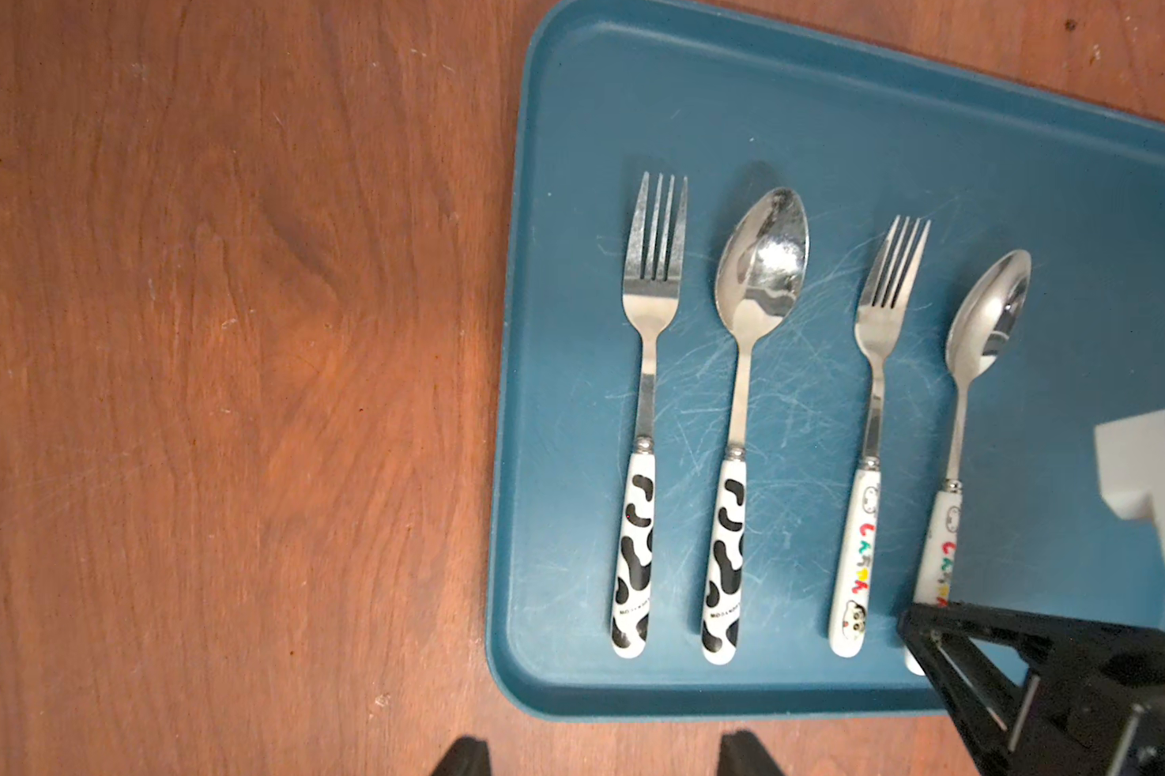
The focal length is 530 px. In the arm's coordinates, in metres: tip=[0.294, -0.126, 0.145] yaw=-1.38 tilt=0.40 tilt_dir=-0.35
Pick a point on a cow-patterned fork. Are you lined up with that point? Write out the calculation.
Cow-patterned fork: at (654, 249)
Going straight down, the gripper lands at: (547, 528)
Error right in the image: about 0.044 m
Error up in the image: about 0.105 m
Image right, in the arm's axes = (cos(yaw), sin(yaw)) = (cos(-1.38), sin(-1.38)) = (0.190, -0.982)
Image up, in the arm's axes = (-sin(yaw), cos(yaw)) = (0.982, 0.190)
Move = error right * image right + error up * image up = 0.044 * (0.190, -0.982) + 0.105 * (0.982, 0.190) = (0.111, -0.023) m
Target = tip + move = (0.294, -0.126) + (0.111, -0.023) = (0.405, -0.149) m
Length of the move = sqrt(0.111^2 + (-0.023)^2) = 0.113 m
Lined up (within 0.02 m)? 0.113 >= 0.02, so no
